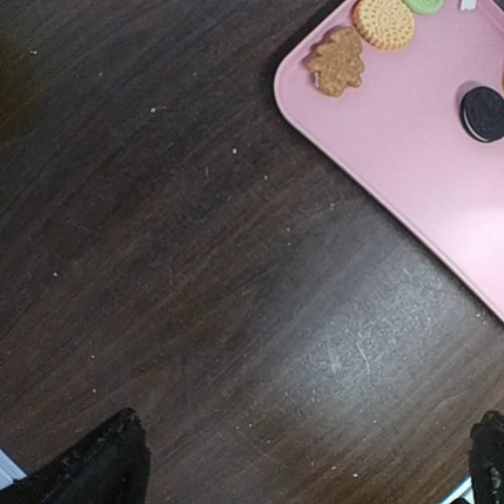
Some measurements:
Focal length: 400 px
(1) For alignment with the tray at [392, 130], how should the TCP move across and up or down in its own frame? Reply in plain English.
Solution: Move 61 mm right and 41 mm up.
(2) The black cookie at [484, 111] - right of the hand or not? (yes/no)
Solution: Yes
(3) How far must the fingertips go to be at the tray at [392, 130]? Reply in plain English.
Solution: I estimate 233 mm.
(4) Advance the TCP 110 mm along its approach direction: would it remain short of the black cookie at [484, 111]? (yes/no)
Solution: Yes
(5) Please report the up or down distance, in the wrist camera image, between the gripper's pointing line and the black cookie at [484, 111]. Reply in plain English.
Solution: Target offset 60 mm up.
